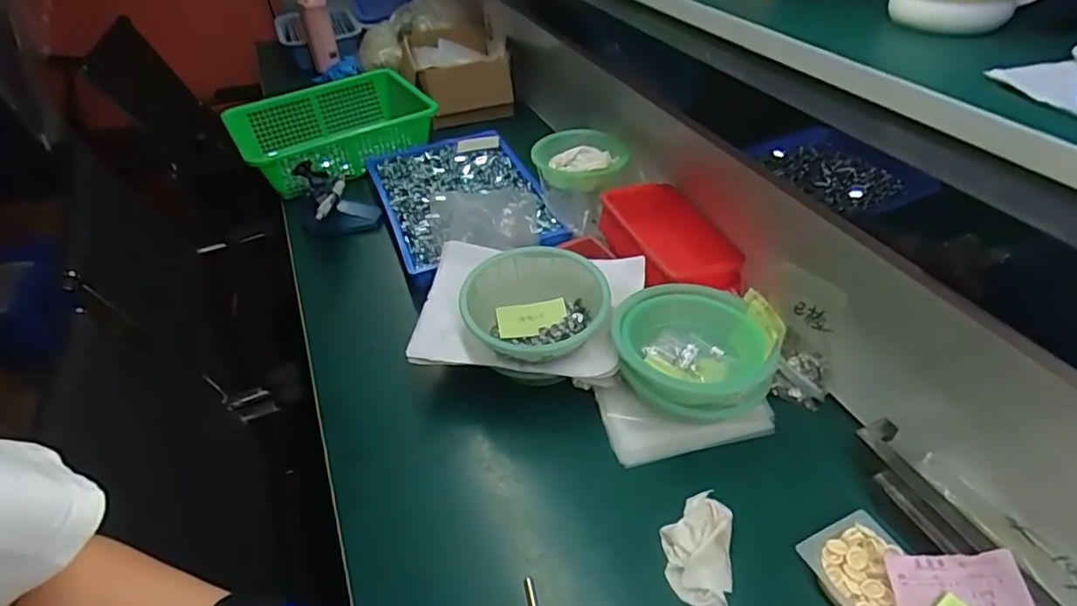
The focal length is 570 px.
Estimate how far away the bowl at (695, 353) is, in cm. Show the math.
Edge pixels: (617, 351), (779, 351)
Actual size ≈ 19.9 cm
Size in the image = 779 - 617 = 162 px
Depth = focal length * actual size / size in the image = 570 * 19.9 / 162 = 70.0 cm
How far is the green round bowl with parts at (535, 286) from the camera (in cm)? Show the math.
Edge pixels: (459, 304), (611, 304)
Actual size ≈ 20.1 cm
Size in the image = 611 - 459 = 152 px
Depth = focal length * actual size / size in the image = 570 * 20.1 / 152 = 75.4 cm
